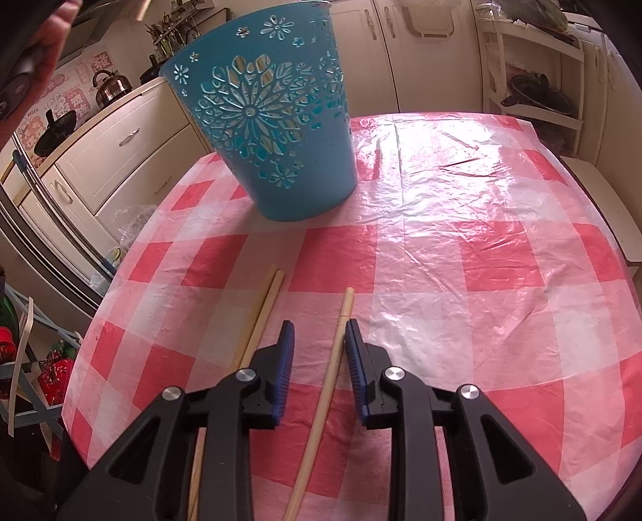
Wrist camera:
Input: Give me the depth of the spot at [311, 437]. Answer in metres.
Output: 0.10
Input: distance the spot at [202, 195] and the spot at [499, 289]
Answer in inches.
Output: 13
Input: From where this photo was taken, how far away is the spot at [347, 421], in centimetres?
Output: 10
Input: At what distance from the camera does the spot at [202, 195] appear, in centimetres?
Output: 29
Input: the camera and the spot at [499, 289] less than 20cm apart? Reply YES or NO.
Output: YES
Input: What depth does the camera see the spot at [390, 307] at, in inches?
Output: 5
